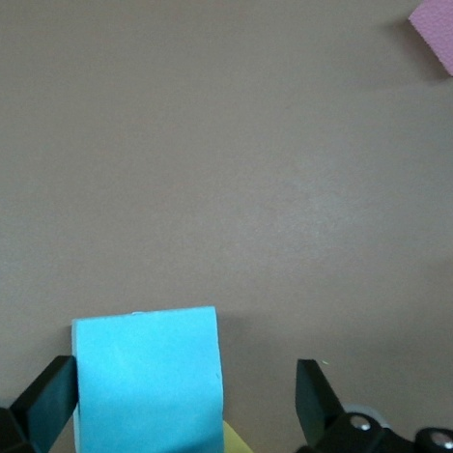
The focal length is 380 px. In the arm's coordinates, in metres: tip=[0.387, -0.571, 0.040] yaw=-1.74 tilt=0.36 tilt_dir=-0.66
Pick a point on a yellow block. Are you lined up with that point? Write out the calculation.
Yellow block: at (239, 449)
Going straight down, the gripper lands at: (187, 377)
Offset right in the image ≈ 0.025 m
Offset up in the image ≈ -0.032 m
Image right, in the arm's axes = (cos(yaw), sin(yaw)) = (cos(-1.74), sin(-1.74)) = (-0.168, -0.986)
Image up, in the arm's axes = (-sin(yaw), cos(yaw)) = (0.986, -0.168)
Move = offset right × image right + offset up × image up = 0.025 × (-0.168, -0.986) + (-0.032) × (0.986, -0.168) = (-0.036, -0.019) m
New position = tip + move = (0.387, -0.571) + (-0.036, -0.019) = (0.351, -0.590) m
Length of the move = √((-0.036)² + (-0.019)²) = 0.041 m
Lined up (within 0.02 m)? 0.041 ≥ 0.02, so no
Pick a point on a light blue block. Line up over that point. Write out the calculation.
Light blue block: at (151, 376)
Going straight down, the gripper lands at: (187, 377)
Offset right in the image ≈ -0.016 m
Offset up in the image ≈ 0.003 m
Image right, in the arm's axes = (cos(yaw), sin(yaw)) = (cos(-1.74), sin(-1.74)) = (-0.168, -0.986)
Image up, in the arm's axes = (-sin(yaw), cos(yaw)) = (0.986, -0.168)
Move = offset right × image right + offset up × image up = -0.016 × (-0.168, -0.986) + 0.003 × (0.986, -0.168) = (0.006, 0.015) m
New position = tip + move = (0.387, -0.571) + (0.006, 0.015) = (0.393, -0.556) m
Length of the move = √(0.006² + 0.015²) = 0.016 m
Lined up before the move (within 0.02 m)? 0.016 < 0.02, so yes
